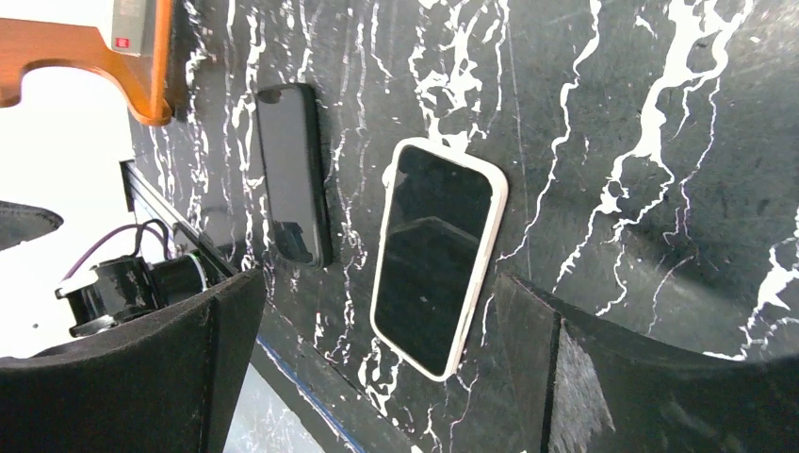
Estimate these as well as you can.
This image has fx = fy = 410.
the phone case at (480, 275) ahead of fingertips along the tool axis (centimetres):
5
L/R of the phone case at (480, 275) w.r.t. gripper:
right
